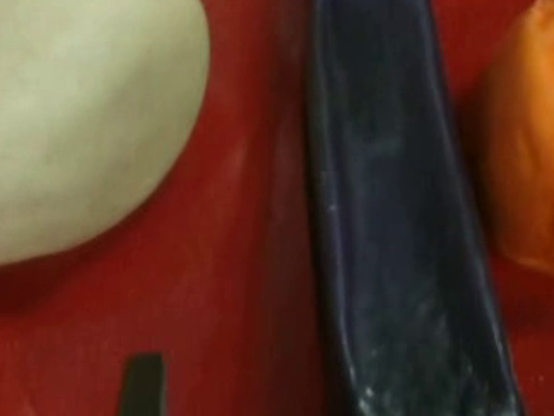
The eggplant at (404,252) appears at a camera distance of 21 centimetres.
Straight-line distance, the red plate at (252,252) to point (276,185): 2 centimetres.
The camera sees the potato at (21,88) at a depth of 21 centimetres.
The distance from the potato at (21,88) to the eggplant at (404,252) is 9 centimetres.
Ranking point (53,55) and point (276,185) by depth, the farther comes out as point (276,185).
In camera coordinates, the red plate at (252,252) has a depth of 26 centimetres.
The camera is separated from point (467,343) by 21 centimetres.
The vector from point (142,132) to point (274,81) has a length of 6 centimetres.
